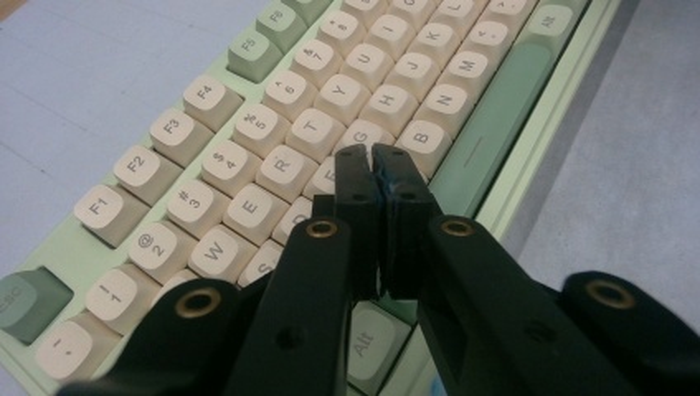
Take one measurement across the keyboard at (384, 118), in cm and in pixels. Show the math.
Physical size ≈ 22.7 cm
Opposite edges: (50, 236), (598, 44)
Size in pixels = √((598 − 50)² + (236 − 44)²) = 581 px
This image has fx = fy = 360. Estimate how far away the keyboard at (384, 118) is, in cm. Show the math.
Distance from the camera = focal length × physical size / size in pixels = 360 × 22.7 / 581 = 14.1 cm
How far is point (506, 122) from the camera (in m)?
0.12
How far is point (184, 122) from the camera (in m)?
0.14
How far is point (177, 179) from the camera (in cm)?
13.6
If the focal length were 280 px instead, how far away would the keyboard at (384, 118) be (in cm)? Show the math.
Distance from the camera = focal length × physical size / size in pixels = 280 × 22.7 / 581 = 10.9 cm
